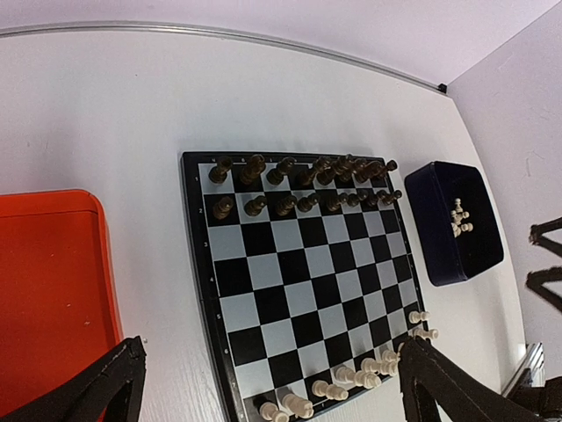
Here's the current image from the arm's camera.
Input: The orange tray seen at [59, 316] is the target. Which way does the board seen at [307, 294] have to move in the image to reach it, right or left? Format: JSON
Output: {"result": "left"}
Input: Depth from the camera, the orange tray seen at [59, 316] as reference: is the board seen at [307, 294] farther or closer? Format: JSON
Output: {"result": "farther"}
